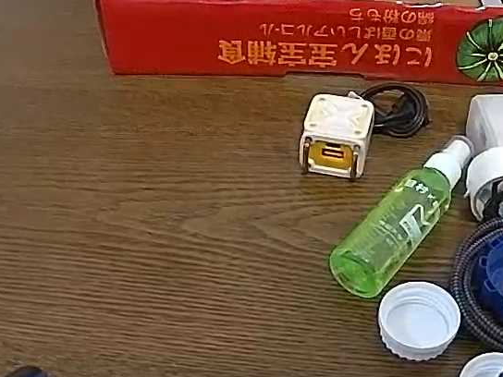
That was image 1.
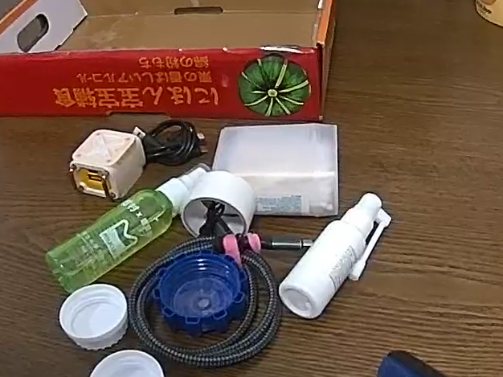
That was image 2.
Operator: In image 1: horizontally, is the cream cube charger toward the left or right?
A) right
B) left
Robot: A
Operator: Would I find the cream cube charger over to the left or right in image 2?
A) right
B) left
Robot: B
